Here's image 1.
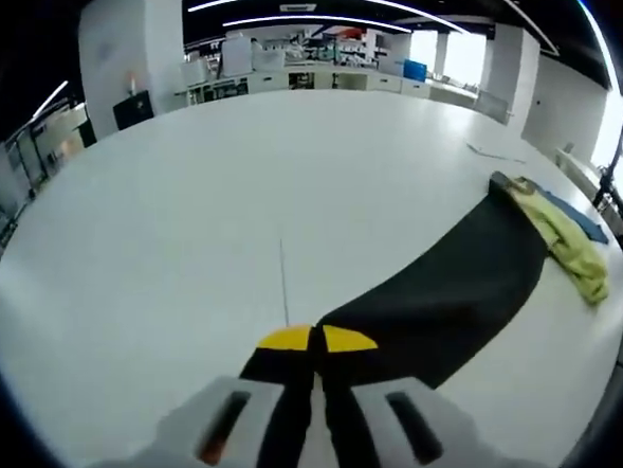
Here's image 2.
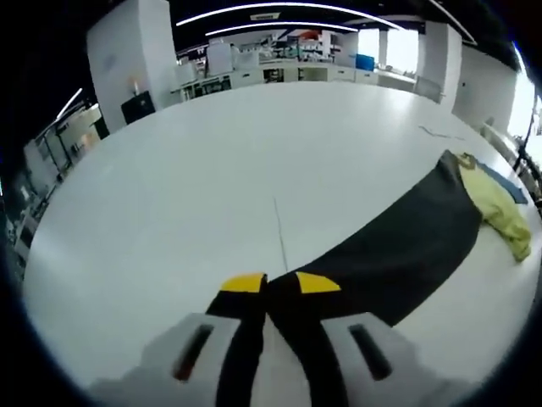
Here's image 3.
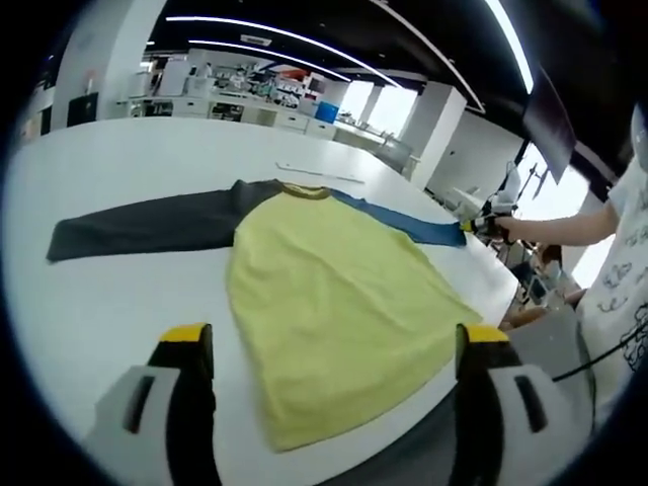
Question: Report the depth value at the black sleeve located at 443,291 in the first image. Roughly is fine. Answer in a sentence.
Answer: From the lens, the black sleeve located at 443,291 in the first image is about 16 cm away.

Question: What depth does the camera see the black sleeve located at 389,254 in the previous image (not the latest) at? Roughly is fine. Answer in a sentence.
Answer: In camera coordinates, the black sleeve located at 389,254 in the previous image (not the latest) has a depth of 14 cm.

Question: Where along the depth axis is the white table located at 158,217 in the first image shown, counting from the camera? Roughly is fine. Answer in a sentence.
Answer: The z-distance from the camera to the white table located at 158,217 in the first image shown is 25 cm.

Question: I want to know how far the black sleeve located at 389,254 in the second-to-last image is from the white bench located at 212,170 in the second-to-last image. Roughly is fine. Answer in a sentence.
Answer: The estimated distance from the white bench located at 212,170 in the second-to-last image to the black sleeve located at 389,254 in the second-to-last image is 26 cm.

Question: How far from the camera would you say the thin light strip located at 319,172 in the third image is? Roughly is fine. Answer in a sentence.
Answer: The camera is separated from the thin light strip located at 319,172 in the third image by 61 cm.

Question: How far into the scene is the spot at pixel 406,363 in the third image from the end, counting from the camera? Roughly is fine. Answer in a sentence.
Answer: Seen from the camera, the spot at pixel 406,363 in the third image from the end lies at a depth of 12 cm.

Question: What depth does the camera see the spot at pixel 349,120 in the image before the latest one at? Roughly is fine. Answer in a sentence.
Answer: From the lens, the spot at pixel 349,120 in the image before the latest one is about 36 cm away.

